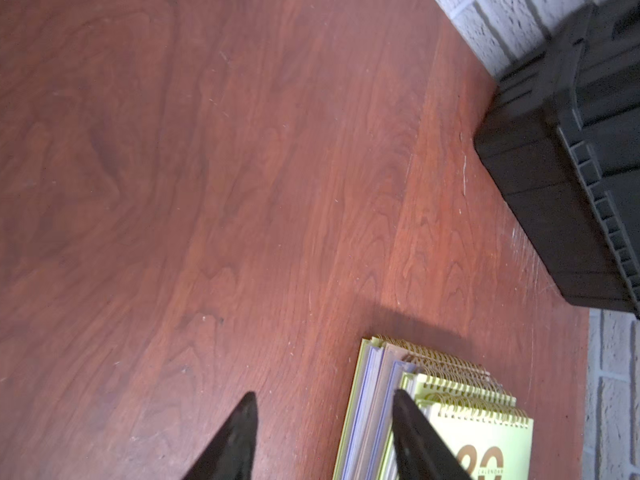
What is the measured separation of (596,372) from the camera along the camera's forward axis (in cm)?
54.3

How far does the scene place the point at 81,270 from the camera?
0.532 ft

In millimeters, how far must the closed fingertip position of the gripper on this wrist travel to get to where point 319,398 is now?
154

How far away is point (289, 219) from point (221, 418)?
14.7 cm

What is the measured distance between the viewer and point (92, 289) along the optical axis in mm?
164

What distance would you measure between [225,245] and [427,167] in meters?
0.25

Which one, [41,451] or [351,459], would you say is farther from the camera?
[351,459]

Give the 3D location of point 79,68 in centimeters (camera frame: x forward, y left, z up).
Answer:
(17.1, 14.8, 9.9)

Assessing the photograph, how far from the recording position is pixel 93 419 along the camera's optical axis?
15.9cm

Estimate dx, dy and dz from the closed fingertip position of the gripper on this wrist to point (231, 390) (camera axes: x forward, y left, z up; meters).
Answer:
(0.102, 0.067, -0.051)

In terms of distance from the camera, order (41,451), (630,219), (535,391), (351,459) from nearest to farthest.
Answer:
(41,451), (351,459), (630,219), (535,391)

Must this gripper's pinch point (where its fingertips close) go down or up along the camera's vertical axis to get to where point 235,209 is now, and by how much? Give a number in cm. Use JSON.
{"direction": "up", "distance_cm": 7.3}

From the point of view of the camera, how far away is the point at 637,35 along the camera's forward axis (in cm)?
25.1

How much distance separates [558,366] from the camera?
464 mm

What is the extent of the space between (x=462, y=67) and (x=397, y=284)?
31.5 cm

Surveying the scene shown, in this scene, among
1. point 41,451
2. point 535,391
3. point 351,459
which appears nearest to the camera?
point 41,451

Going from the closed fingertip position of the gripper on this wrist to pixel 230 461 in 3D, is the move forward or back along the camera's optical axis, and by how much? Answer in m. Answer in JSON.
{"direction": "back", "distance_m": 0.027}

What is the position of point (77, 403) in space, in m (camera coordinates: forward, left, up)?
(0.157, 0.138, -0.087)

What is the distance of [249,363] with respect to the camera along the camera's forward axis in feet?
0.67

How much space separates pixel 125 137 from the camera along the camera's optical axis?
0.588 feet

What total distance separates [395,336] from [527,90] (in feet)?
1.11

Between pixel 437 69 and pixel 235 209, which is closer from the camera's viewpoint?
pixel 235 209

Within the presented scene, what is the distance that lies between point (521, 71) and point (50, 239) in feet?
1.82

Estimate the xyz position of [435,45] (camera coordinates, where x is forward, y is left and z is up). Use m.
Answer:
(0.349, -0.152, 0.239)

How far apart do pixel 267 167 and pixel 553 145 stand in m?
0.33

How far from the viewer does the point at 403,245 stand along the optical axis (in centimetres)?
29.2

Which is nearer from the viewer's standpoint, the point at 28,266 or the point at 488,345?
the point at 28,266
